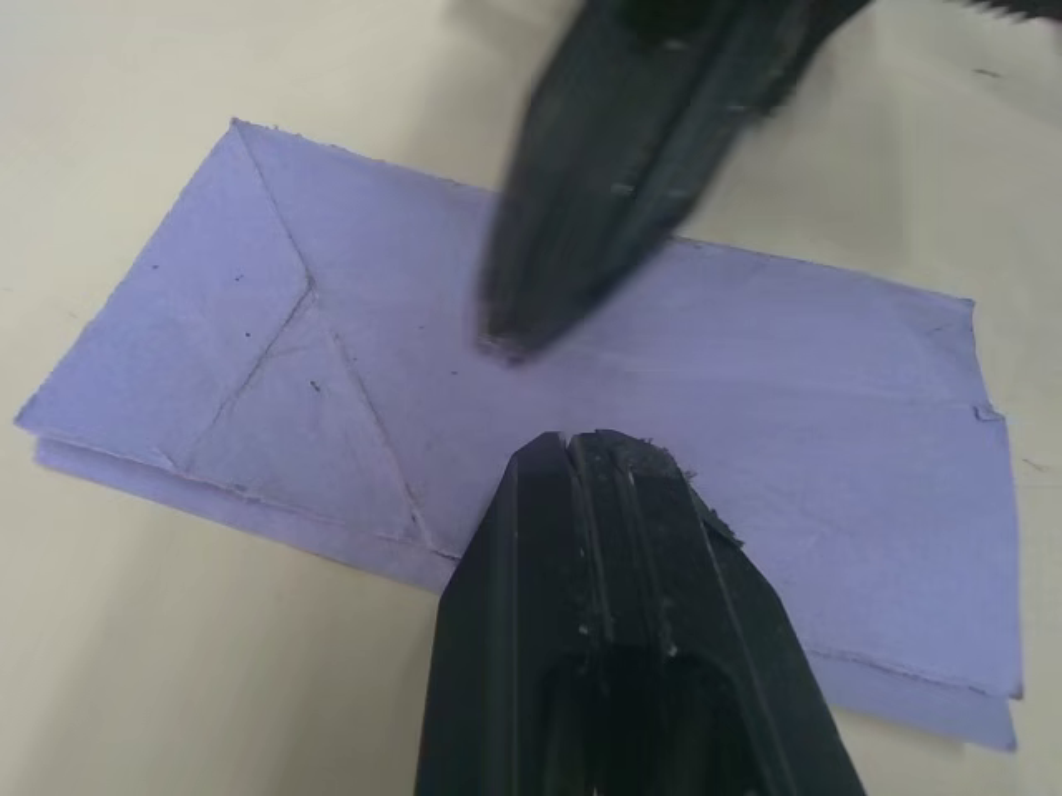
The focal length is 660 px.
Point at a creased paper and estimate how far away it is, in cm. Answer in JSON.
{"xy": [251, 355], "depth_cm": 10.0}
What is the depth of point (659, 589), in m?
0.060
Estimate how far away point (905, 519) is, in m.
0.096
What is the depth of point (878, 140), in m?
0.138
